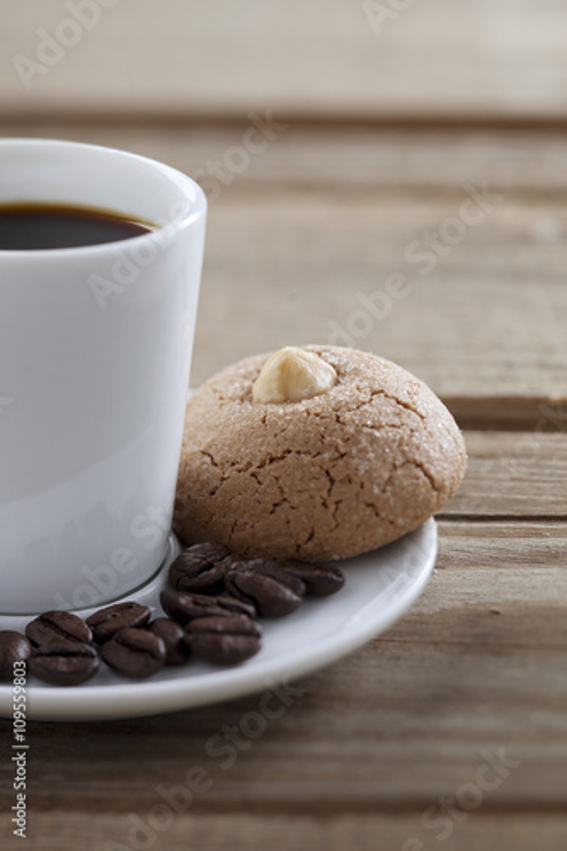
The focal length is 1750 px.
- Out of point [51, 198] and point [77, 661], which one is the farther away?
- Point [51, 198] is deeper.
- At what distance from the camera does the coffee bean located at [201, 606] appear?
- That's 256 mm.
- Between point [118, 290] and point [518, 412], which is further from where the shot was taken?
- The farther one is point [518, 412].
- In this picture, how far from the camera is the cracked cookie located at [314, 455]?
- It's roughly 269 mm from the lens.
